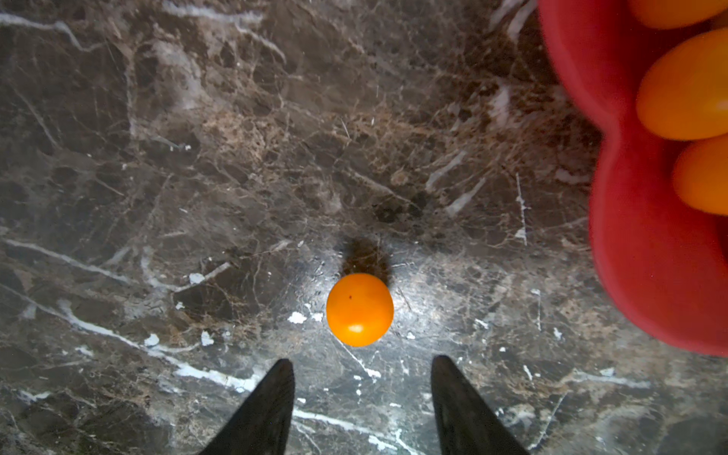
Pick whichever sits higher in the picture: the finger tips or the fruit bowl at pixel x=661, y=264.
The fruit bowl at pixel x=661, y=264.
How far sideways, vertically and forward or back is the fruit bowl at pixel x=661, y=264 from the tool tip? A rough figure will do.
102 mm to the right, then 38 mm up, then 11 mm forward.
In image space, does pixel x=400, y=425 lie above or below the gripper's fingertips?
Below.
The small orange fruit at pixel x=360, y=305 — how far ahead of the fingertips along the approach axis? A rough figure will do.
27 mm.
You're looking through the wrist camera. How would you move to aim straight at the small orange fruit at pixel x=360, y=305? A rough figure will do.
2 mm to the left, then 6 mm up.
